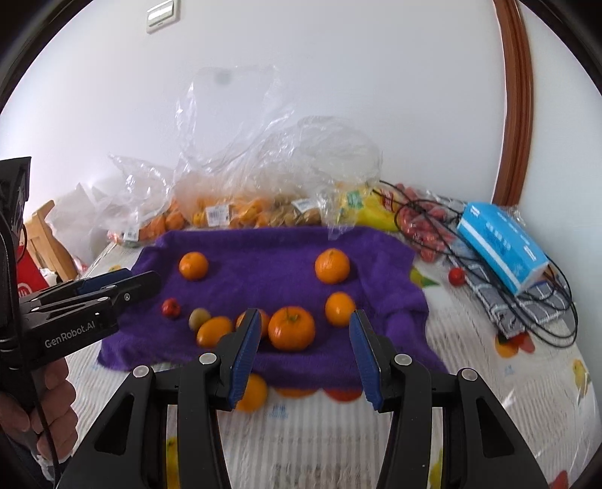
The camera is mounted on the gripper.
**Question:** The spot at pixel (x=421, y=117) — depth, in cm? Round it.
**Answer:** 37

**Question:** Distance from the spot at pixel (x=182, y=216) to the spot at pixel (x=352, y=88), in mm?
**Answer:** 419

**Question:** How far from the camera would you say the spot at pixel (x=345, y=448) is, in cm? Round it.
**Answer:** 14

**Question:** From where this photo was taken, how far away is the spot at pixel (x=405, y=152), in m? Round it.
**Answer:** 0.42

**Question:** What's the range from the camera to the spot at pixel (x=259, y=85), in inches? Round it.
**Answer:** 11

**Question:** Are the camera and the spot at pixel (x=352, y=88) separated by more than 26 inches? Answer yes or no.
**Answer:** no

